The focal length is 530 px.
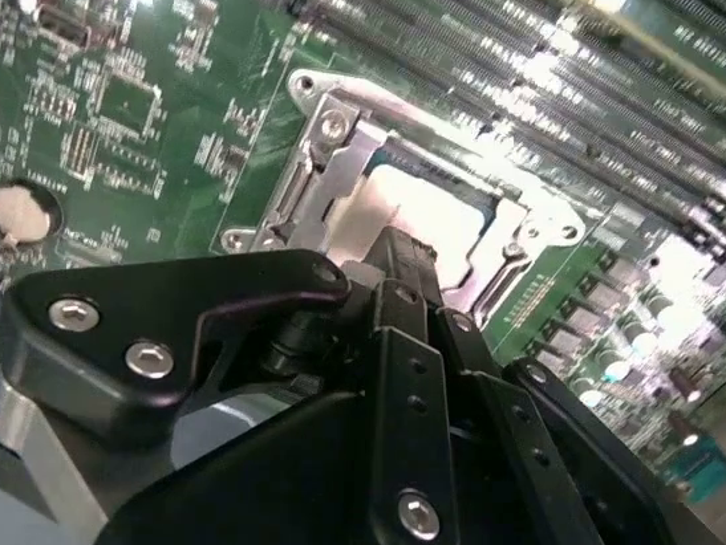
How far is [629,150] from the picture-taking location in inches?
6.18

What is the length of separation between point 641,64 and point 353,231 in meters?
0.095

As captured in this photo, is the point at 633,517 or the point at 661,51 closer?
the point at 633,517

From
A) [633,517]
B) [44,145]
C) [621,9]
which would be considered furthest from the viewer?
[44,145]

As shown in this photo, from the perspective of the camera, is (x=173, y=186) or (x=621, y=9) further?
(x=173, y=186)

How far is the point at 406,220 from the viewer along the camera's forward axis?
0.164 m

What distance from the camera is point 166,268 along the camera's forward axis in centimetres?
9.2

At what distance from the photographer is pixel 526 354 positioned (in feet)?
0.632

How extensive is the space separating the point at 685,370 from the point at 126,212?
0.209m

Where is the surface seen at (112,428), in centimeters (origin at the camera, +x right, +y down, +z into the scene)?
(-3.3, 2.1, 6.9)

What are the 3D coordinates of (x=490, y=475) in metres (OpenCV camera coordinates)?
(0.021, 0.034, 0.086)

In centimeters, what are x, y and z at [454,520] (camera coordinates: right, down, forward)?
(1.2, 3.2, 6.6)

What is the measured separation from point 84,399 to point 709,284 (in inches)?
7.49

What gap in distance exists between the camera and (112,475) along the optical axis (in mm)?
67

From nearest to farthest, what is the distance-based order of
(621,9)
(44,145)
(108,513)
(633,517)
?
(108,513)
(633,517)
(621,9)
(44,145)

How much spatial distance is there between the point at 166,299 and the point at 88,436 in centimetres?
2.4

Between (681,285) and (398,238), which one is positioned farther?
(681,285)

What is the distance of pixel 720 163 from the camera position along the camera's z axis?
15.6 cm

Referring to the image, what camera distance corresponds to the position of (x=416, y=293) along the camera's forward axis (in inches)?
5.07

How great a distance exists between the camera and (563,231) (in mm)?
171

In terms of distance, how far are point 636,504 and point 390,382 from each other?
51mm

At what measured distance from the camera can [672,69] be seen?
14.7cm

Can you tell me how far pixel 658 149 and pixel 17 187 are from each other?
0.199 metres
